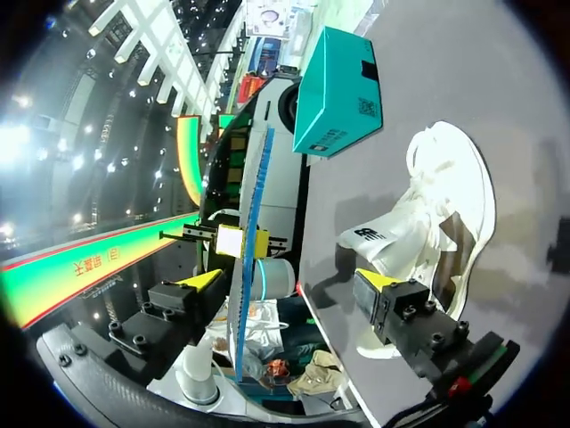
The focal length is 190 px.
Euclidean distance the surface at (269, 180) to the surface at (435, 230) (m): 2.55
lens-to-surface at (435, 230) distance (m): 0.13
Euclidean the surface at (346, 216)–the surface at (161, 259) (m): 7.37
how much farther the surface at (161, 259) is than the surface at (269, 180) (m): 3.04
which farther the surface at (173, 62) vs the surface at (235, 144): surface at (173, 62)
